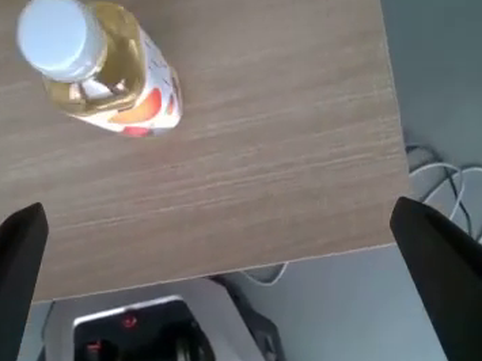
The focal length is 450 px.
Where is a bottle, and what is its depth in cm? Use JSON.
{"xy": [91, 50], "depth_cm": 22.2}
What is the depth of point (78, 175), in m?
0.413
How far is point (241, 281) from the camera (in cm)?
115.5
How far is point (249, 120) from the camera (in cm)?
38.2
